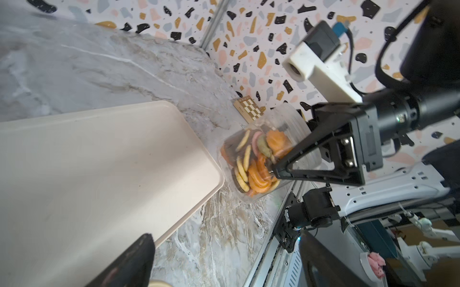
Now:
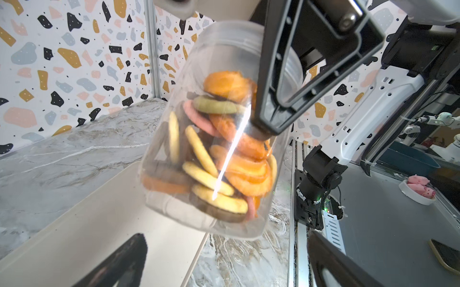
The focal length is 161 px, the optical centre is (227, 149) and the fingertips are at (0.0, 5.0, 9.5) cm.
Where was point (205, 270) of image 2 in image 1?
[189, 231]
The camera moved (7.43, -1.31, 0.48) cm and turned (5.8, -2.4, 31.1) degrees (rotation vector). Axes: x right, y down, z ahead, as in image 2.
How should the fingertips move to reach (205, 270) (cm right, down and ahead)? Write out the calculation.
In image 1: (189, 231)
Lens distortion: small, but non-square pixels can throw off triangulation
Depth ≈ 29.6 cm
Right of the camera ≈ -3.9 cm
Down from the camera ≈ 20.9 cm
From the fingertips = (right, down, depth) - fingertips = (-3.9, 20.9, 29.6) - (0.0, 5.0, 9.5) = (-3.9, 15.9, 20.1) cm
Would the fingertips close on that exact spot? no
